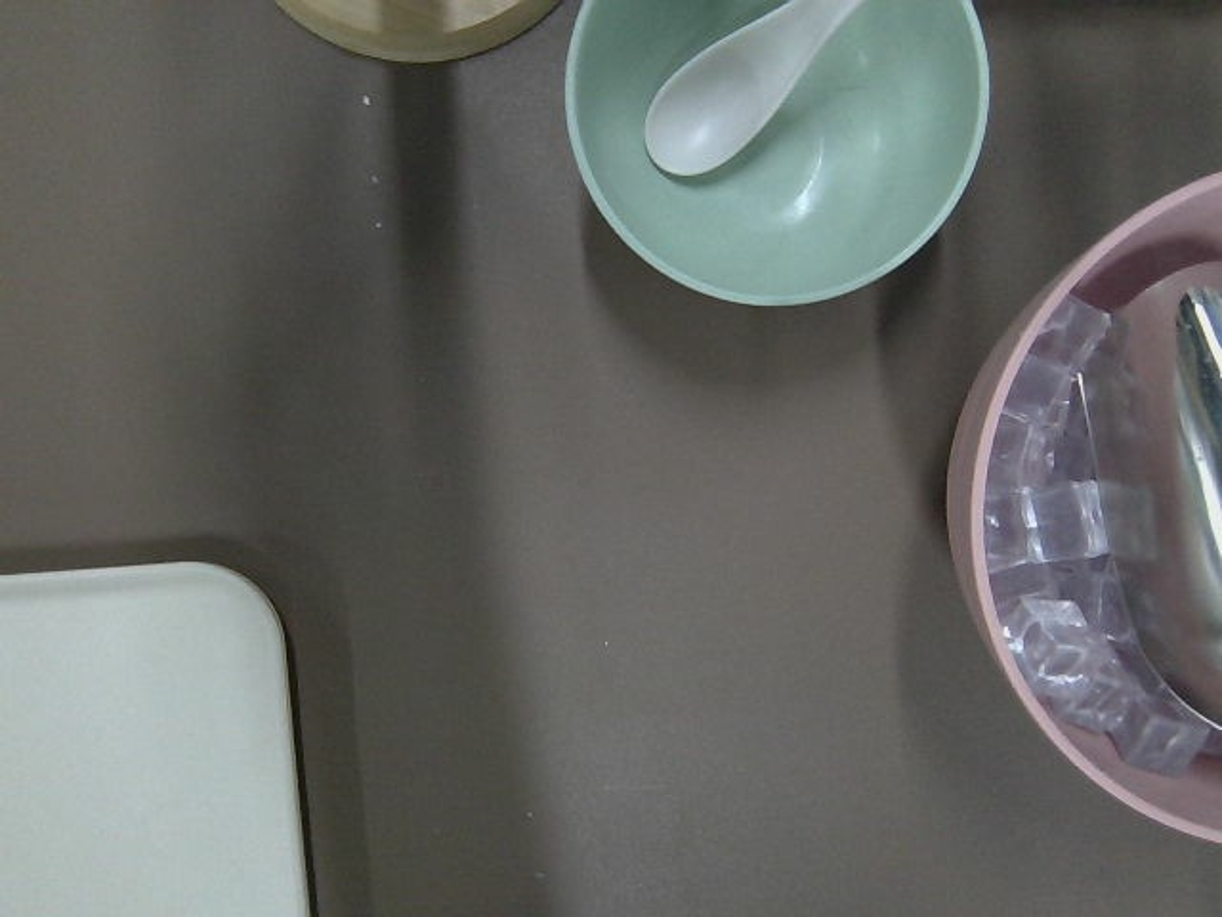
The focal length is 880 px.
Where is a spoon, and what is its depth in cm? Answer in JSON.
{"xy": [715, 107], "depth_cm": 31.7}
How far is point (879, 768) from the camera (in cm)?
34.8
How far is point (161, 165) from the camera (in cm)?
33.6
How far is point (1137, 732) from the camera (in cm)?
28.1
